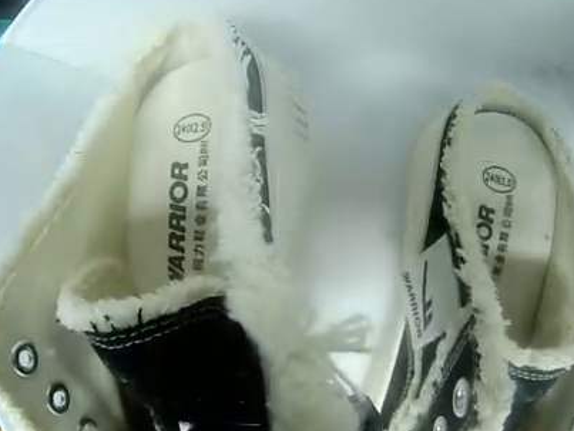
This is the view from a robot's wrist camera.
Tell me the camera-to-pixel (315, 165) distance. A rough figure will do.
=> 7 in
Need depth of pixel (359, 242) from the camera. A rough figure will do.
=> 6 in
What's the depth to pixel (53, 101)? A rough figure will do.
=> 4 in
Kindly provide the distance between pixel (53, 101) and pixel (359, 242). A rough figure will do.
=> 7 in
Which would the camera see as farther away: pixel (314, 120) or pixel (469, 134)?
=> Pixel (314, 120)
